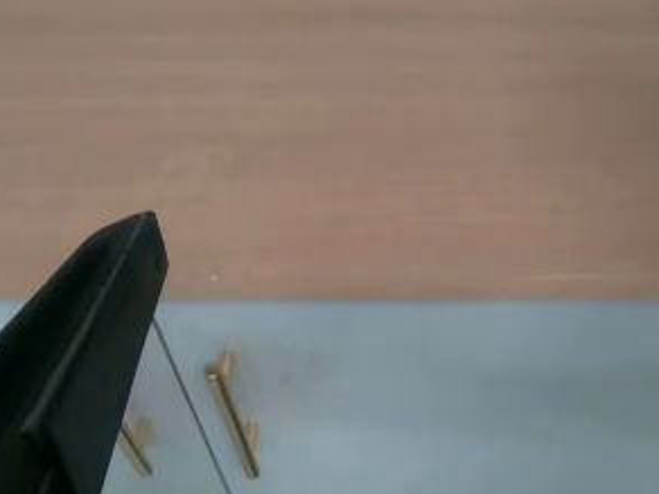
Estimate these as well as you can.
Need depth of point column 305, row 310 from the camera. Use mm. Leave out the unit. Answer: 424
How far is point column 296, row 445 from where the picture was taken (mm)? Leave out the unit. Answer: 608
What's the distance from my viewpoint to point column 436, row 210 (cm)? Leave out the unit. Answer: 43.4
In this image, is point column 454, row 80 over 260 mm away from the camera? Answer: yes
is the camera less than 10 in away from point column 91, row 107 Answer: no
